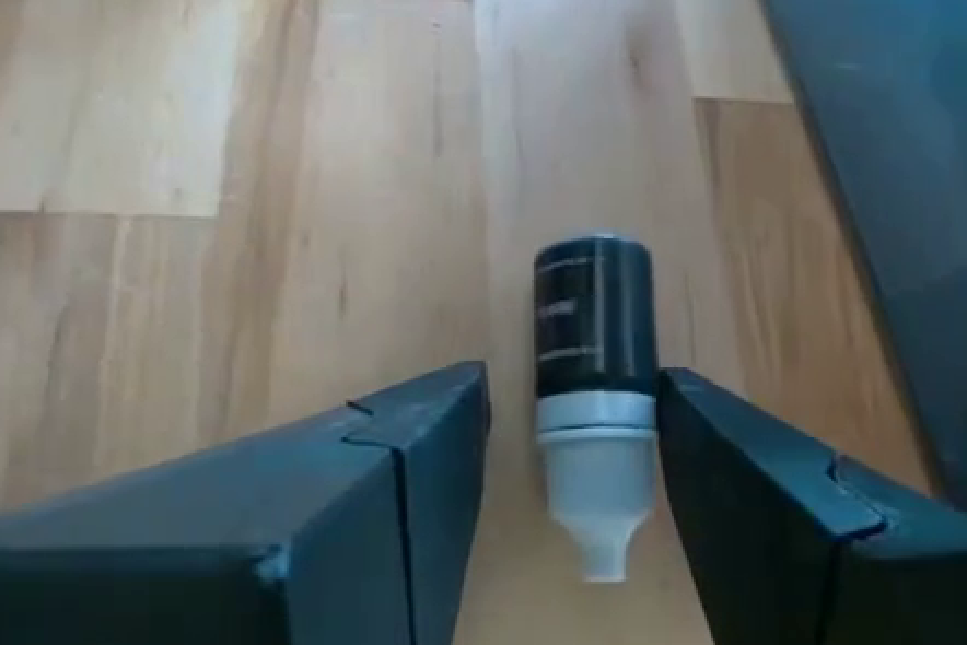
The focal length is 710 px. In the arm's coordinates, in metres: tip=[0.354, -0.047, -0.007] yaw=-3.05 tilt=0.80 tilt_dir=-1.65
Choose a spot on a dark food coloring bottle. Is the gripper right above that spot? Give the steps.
Dark food coloring bottle: at (591, 346)
Spot straight below the gripper: (580, 389)
Gap right in the picture ≈ -0.001 m
Gap up in the picture ≈ 0.004 m
Picture right, in the arm's axes = (cos(yaw), sin(yaw)) = (cos(-3.05), sin(-3.05)) = (-0.996, -0.091)
Picture up, in the arm's axes = (-sin(yaw), cos(yaw)) = (0.091, -0.996)
Move = gap right · picture right + gap up · picture up = -0.001 · (-0.996, -0.091) + 0.004 · (0.091, -0.996) = (0.001, -0.004) m
New position = tip + move = (0.354, -0.047) + (0.001, -0.004) = (0.355, -0.051) m
Distance to move = √(0.001² + (-0.004)²) = 0.004 m
Lined up (within 0.02 m)? 0.004 < 0.02, so yes
